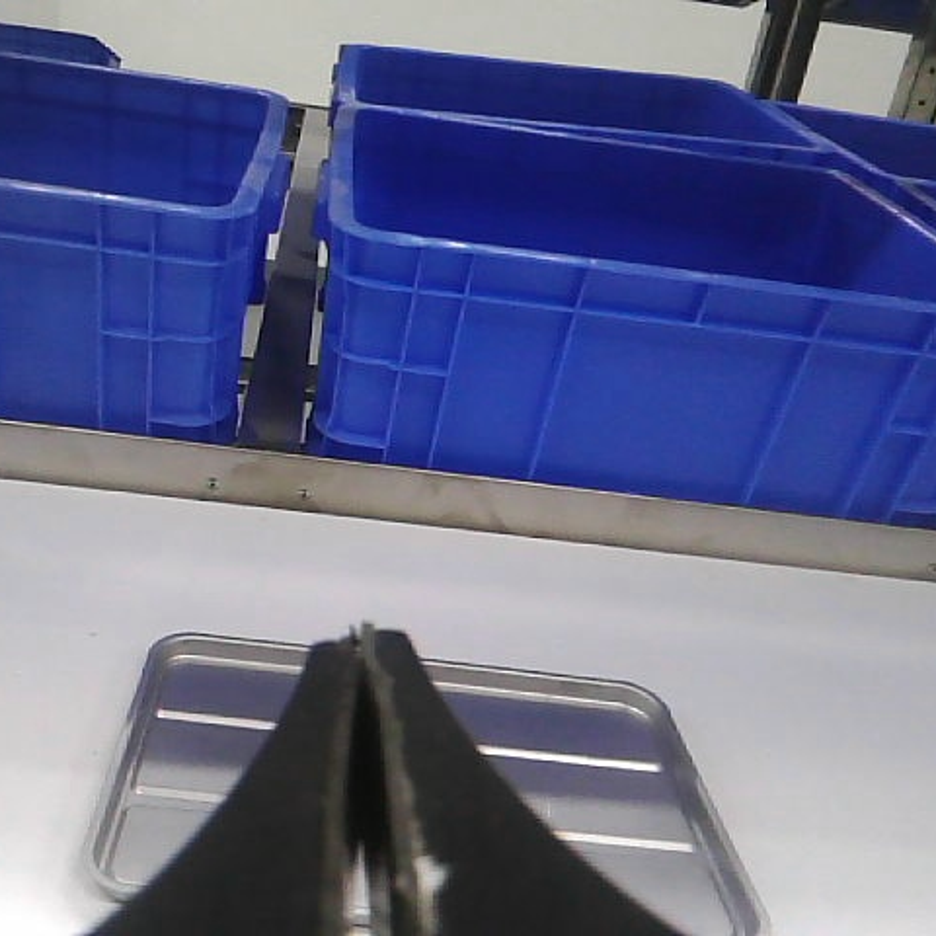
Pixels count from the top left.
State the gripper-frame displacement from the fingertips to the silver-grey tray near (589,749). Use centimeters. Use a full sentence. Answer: Move 10.3 cm to the right, 20.2 cm down and 25.2 cm forward.
